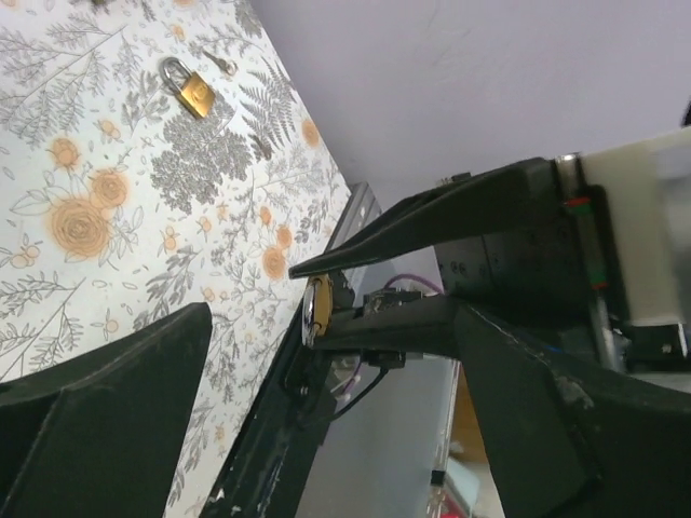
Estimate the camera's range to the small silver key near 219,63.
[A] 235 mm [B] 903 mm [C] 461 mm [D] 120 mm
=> [C] 461 mm
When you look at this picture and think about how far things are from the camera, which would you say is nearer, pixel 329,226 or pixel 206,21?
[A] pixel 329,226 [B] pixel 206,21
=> [B] pixel 206,21
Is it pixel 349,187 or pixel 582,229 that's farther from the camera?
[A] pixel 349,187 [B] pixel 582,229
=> [A] pixel 349,187
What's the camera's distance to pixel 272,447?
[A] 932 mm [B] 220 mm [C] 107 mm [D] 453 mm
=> [D] 453 mm
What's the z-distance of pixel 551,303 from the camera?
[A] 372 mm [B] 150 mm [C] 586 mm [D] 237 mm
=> [B] 150 mm
